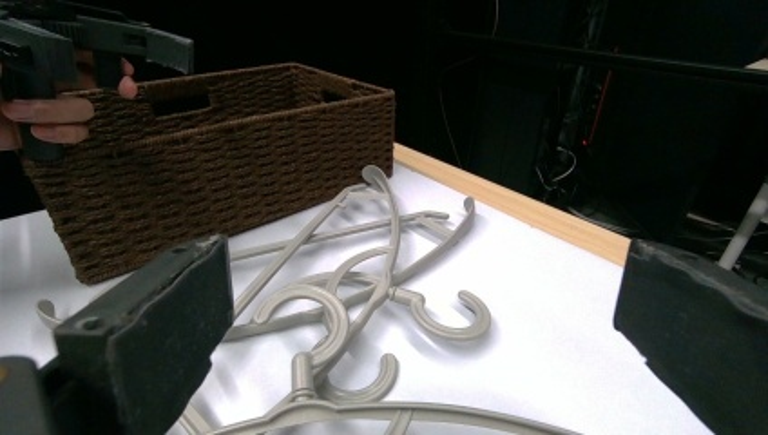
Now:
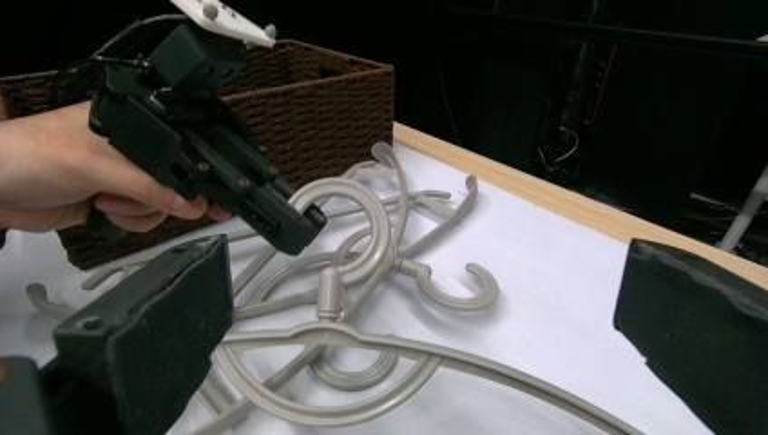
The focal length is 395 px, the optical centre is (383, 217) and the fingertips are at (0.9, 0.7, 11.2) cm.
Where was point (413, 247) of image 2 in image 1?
[410, 269]
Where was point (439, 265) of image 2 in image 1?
[433, 289]
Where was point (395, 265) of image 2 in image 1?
[389, 294]
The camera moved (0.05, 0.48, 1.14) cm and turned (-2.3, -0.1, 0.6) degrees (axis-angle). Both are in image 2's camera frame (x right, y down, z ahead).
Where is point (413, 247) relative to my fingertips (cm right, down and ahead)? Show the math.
In image 1: (410, 269)
Lens distortion: small
With the camera's turn undone = (410, 269) rotated by (2.3, 0.1, -0.6) degrees = (411, 253)
Shift in y = 253 - 247 = 6 px, too small to triangulate
Depth by eye ≈ 36.6 cm
Right of the camera = (x - centre x) · depth / focal length = (413 - 383) · 36.6 / 395 = 2.8 cm
Down from the camera = (y - centre y) · depth / focal length = (247 - 217) · 36.6 / 395 = 2.8 cm
Offset = (right, down, depth) - fingertips = (2.8, 2.8, 36.6) - (0.9, 0.7, 11.2) = (1.9, 2.1, 25.4) cm
Would closing now pinch that exact spot? no
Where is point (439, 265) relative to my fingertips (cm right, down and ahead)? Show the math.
In image 1: (433, 289)
Lens distortion: small
With the camera's turn undone = (433, 289) rotated by (2.3, 0.1, -0.6) degrees = (434, 272)
Shift in y = 272 - 265 = 7 px, too small to triangulate
Depth by eye ≈ 35.8 cm
Right of the camera = (x - centre x) · depth / focal length = (439 - 383) · 35.8 / 395 = 5.1 cm
Down from the camera = (y - centre y) · depth / focal length = (265 - 217) · 35.8 / 395 = 4.4 cm
Offset = (right, down, depth) - fingertips = (5.1, 4.4, 35.8) - (0.9, 0.7, 11.2) = (4.2, 3.7, 24.6) cm
Would closing now pinch that exact spot? no
